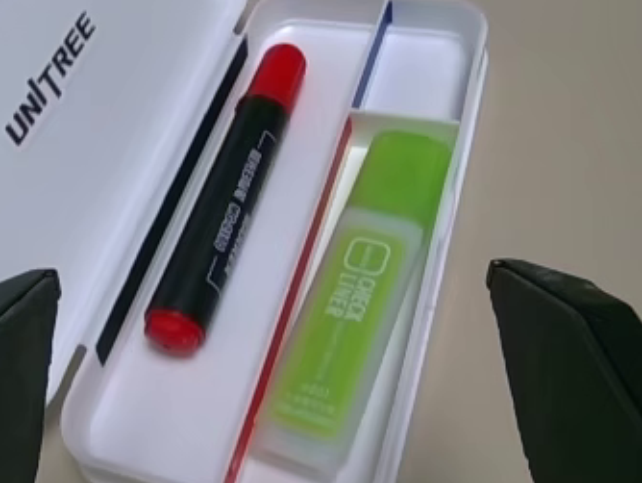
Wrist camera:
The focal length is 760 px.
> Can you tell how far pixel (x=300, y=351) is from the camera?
Somewhere near 20.6 cm.
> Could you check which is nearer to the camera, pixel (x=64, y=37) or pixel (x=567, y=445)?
Pixel (x=567, y=445) is closer.
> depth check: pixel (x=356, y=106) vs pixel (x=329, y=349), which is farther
It would be pixel (x=356, y=106).
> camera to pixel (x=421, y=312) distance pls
Close to 21.8 cm.
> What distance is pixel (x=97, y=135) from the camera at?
The camera is 23.3 cm from pixel (x=97, y=135).
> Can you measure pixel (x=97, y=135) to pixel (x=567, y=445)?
About 17.9 cm, straight-line.
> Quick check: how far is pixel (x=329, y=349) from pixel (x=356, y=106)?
approx 10.1 cm
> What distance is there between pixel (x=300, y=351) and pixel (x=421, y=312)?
About 3.7 cm, straight-line.
